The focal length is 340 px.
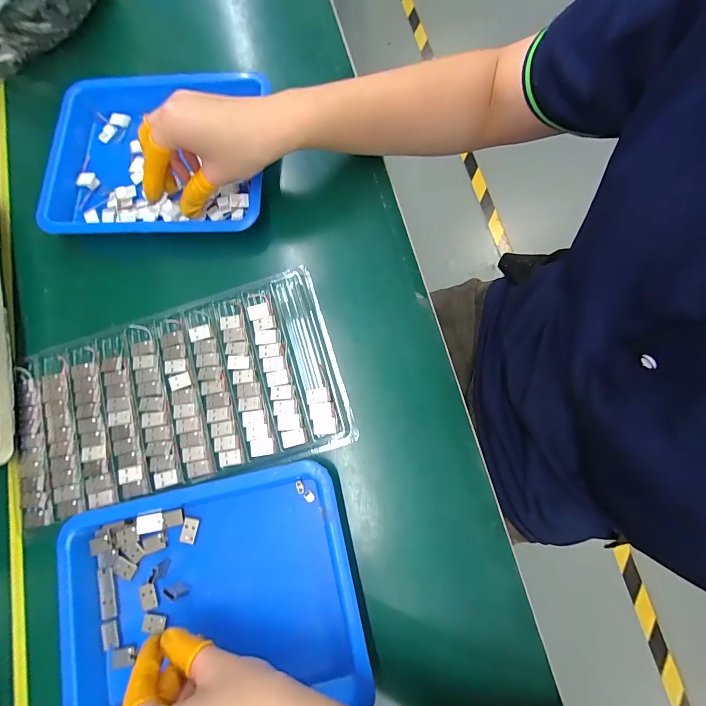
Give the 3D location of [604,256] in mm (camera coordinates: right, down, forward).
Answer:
(185, -71, 249)

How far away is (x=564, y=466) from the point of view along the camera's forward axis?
0.351 m

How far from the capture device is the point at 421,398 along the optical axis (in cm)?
29.0

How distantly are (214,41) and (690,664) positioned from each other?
155.7 cm

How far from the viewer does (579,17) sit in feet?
0.744

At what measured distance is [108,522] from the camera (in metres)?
0.264

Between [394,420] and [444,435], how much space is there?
0.141 feet

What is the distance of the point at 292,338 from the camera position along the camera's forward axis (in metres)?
0.300

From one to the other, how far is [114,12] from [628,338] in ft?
2.174

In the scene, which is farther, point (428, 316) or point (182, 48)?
point (182, 48)

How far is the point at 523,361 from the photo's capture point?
1.193ft

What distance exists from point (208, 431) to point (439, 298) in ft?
1.192

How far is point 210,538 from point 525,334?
1.172 feet

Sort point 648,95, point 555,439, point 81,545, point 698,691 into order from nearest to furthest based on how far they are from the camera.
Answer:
point 648,95 → point 81,545 → point 555,439 → point 698,691

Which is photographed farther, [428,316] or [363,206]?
[363,206]

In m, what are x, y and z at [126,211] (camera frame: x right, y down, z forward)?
(-0.225, -0.141, 0.337)

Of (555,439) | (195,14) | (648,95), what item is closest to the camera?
(648,95)

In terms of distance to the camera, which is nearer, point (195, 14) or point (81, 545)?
point (81, 545)

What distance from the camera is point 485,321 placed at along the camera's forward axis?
418mm

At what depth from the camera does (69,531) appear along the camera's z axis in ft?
0.861

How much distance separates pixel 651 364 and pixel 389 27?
162.3cm

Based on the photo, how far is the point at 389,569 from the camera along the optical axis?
10.92 inches

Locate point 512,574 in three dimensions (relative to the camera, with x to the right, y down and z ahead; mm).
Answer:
(122, 169, 258)
